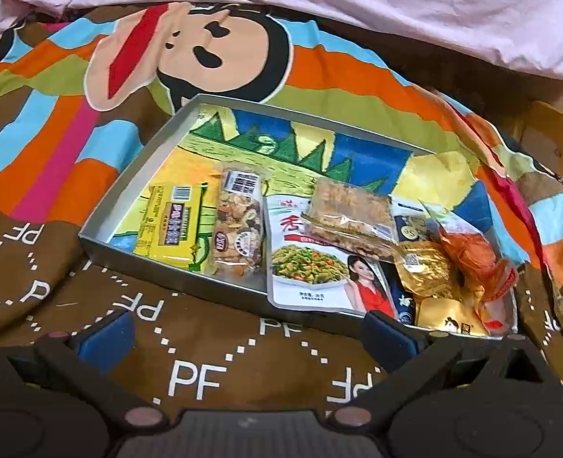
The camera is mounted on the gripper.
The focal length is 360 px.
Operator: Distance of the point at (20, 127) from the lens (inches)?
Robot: 12.6 in
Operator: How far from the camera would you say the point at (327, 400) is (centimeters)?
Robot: 19.2 cm
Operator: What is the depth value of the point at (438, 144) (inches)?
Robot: 18.2 in
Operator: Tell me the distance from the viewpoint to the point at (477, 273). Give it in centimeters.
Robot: 25.6 cm
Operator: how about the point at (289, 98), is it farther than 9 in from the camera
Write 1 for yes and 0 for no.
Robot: 1
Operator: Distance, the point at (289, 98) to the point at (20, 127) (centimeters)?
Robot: 34.1 cm
